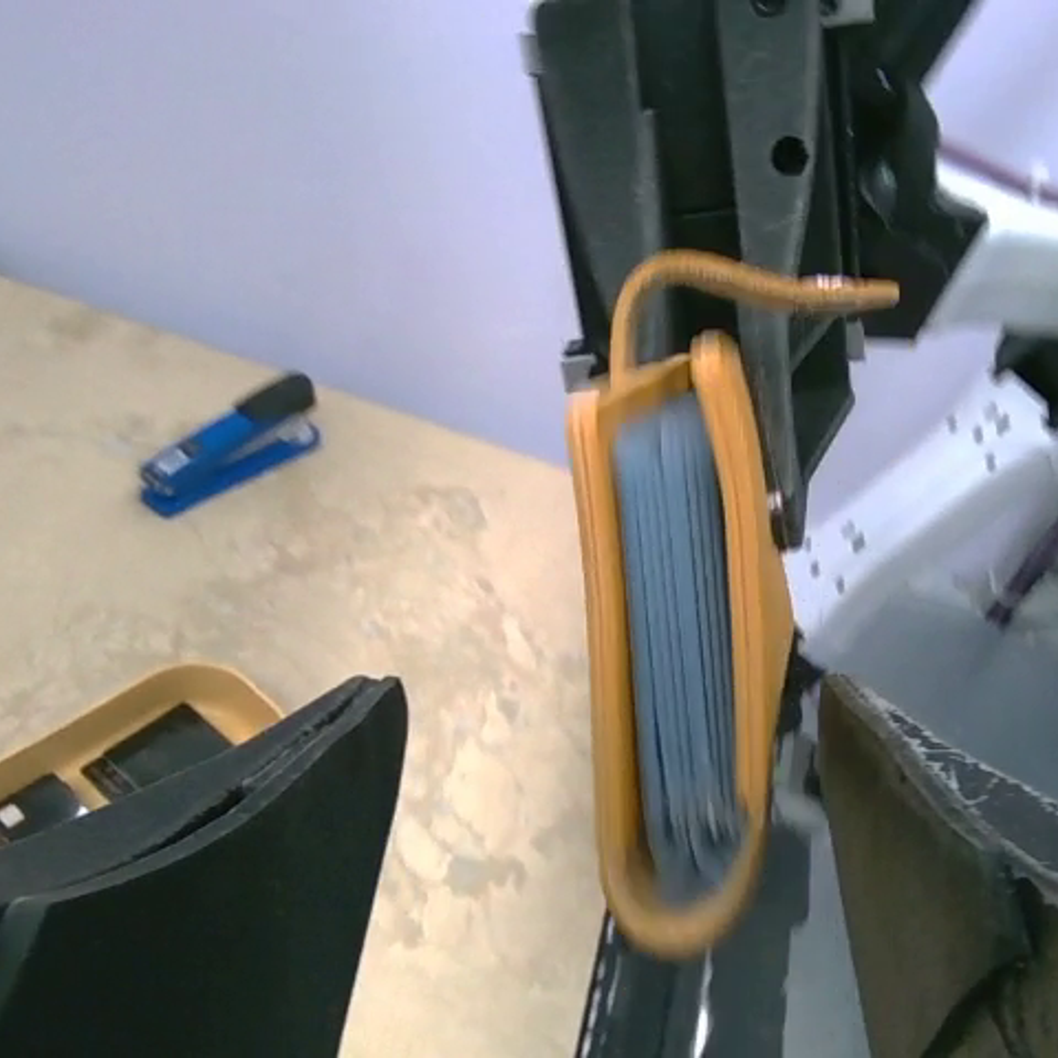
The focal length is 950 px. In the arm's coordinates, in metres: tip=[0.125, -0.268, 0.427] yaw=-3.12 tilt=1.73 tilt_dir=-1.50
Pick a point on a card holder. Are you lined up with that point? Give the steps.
Card holder: pixel (677, 640)
Going straight down, the gripper lands at: (608, 698)
Gap right in the image: about 0.002 m
Gap up in the image: about -0.015 m (measured parallel to the ground, though from here the point appears above the landing spot)
Image right, in the arm's axes = (cos(yaw), sin(yaw)) = (cos(-3.12), sin(-3.12)) = (-1.000, -0.022)
Image up, in the arm's axes = (-sin(yaw), cos(yaw)) = (0.022, -1.000)
Move = gap right * image right + gap up * image up = 0.002 * (-1.000, -0.022) + (-0.015) * (0.022, -1.000) = (-0.002, 0.015) m
New position = tip + move = (0.125, -0.268) + (-0.002, 0.015) = (0.123, -0.253) m
Distance to move = sqrt((-0.002)^2 + 0.015^2) = 0.015 m
Lined up (within 0.02 m)? 0.015 < 0.02, so yes
